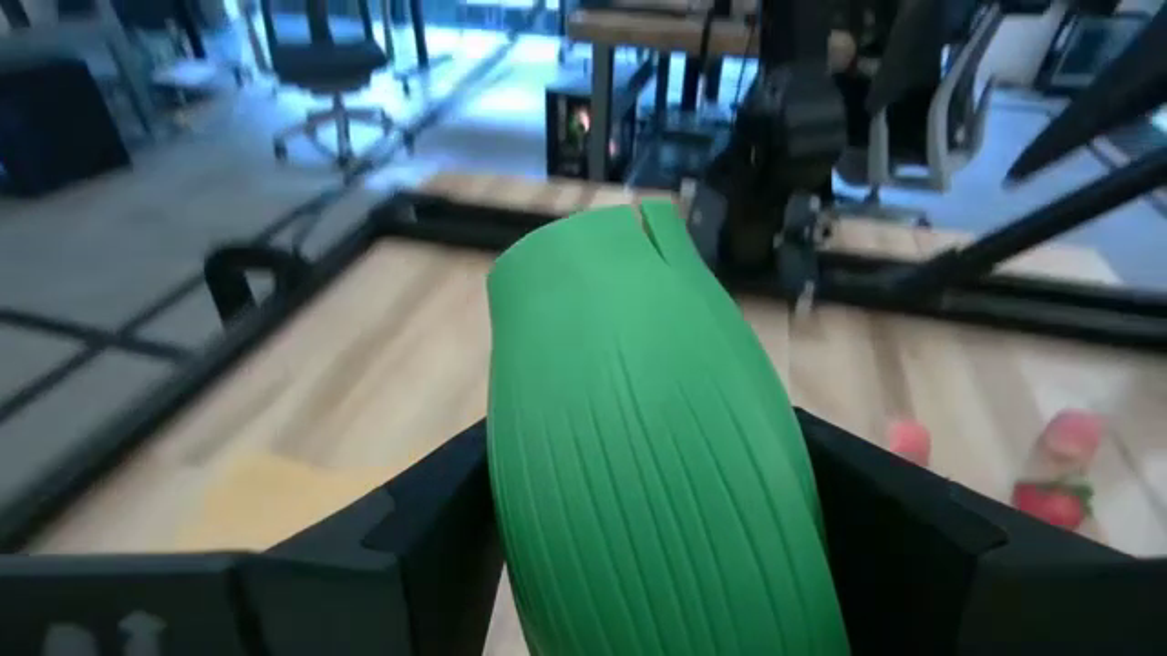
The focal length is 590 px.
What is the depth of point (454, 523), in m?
0.071
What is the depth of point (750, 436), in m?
0.073
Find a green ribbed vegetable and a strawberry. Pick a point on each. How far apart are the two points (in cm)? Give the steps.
Green ribbed vegetable: pixel (653, 481), depth: about 7.0 cm
Strawberry: pixel (1054, 500), depth: about 32.5 cm
Gap across the image: about 26.2 cm
Depth gap = 32.5 - 7.0 = 25.5 cm
Total distance = sqrt(gap across the image^2 + depth gap^2) = sqrt(26.2^2 + 25.5^2) = 36.6 cm
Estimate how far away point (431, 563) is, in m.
0.065
